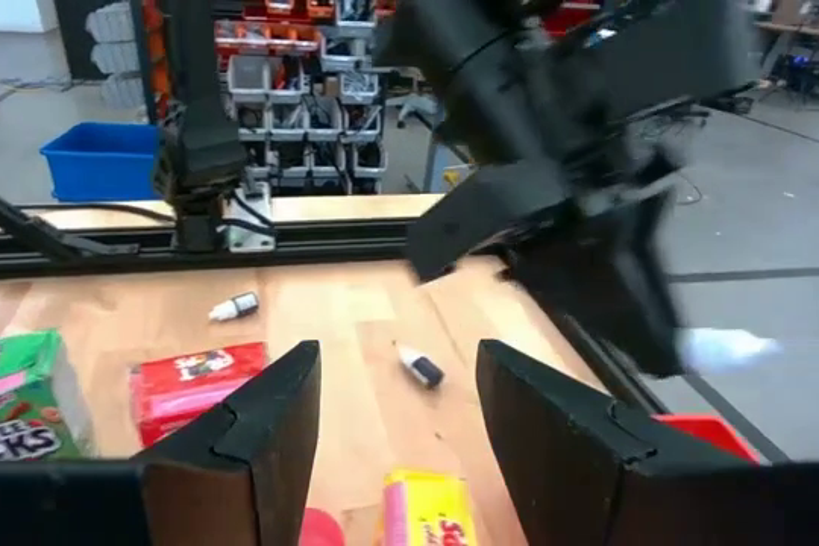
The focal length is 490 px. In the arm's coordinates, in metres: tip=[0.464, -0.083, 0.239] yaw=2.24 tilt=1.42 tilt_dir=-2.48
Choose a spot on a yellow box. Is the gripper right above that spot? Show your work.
Yellow box: pixel (416, 508)
Where the gripper would land: below the picture
Offset right in the picture ~ 0.021 m
Offset up in the picture ~ 0.038 m
Picture right, in the arm's axes = (cos(yaw), sin(yaw)) = (cos(2.24), sin(2.24)) = (-0.620, 0.784)
Picture up, in the arm's axes = (-sin(yaw), cos(yaw)) = (-0.784, -0.620)
Move = offset right * picture right + offset up * picture up = 0.021 * (-0.620, 0.784) + 0.038 * (-0.784, -0.620) = (-0.043, -0.007) m
New position = tip + move = (0.464, -0.083) + (-0.043, -0.007) = (0.421, -0.090) m
Distance to move = sqrt((-0.043)**2 + (-0.007)**2) = 0.044 m
Lined up (within 0.02 m)? 0.044 >= 0.02, so no
